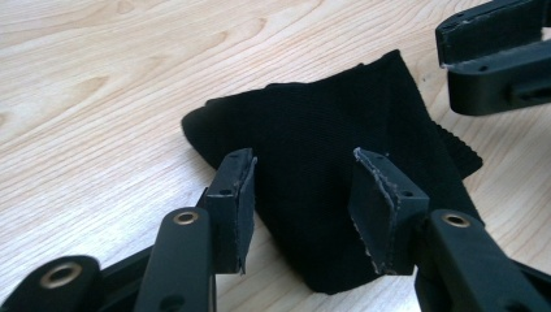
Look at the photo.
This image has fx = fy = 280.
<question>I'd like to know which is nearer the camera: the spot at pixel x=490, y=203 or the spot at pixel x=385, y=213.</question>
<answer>The closer one is the spot at pixel x=385, y=213.</answer>
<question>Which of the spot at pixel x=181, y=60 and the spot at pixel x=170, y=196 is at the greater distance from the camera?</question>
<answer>Looks like the spot at pixel x=181, y=60.</answer>
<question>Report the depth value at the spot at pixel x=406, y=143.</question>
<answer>About 113 millimeters from the camera.</answer>
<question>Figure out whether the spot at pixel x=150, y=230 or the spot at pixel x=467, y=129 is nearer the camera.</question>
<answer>The closer one is the spot at pixel x=150, y=230.</answer>
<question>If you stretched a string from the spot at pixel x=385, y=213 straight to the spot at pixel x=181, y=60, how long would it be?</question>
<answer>About 158 millimeters apart.</answer>
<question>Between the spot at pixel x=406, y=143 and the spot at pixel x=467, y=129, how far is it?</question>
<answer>Around 99 millimeters.</answer>
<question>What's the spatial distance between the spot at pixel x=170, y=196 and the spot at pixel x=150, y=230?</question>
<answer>Around 17 millimeters, point to point.</answer>
